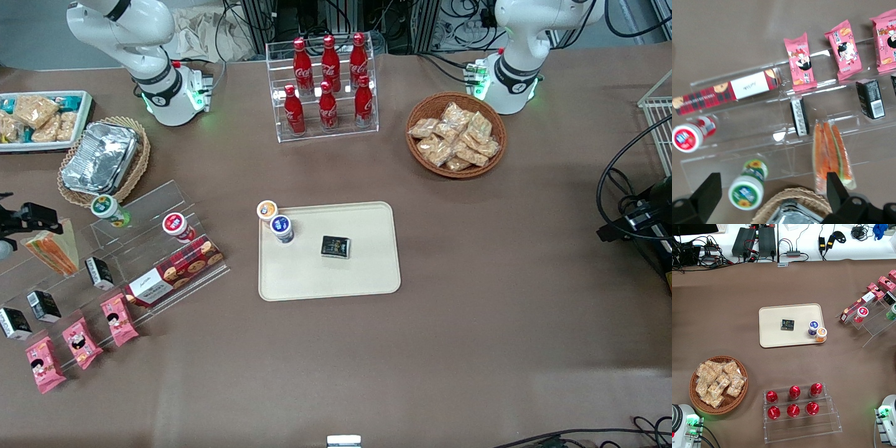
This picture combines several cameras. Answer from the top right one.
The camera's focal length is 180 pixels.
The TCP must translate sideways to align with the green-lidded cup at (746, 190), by 0.056 meters left.
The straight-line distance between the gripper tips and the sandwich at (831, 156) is 0.147 meters.
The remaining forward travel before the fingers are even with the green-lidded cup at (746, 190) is 0.123 meters.
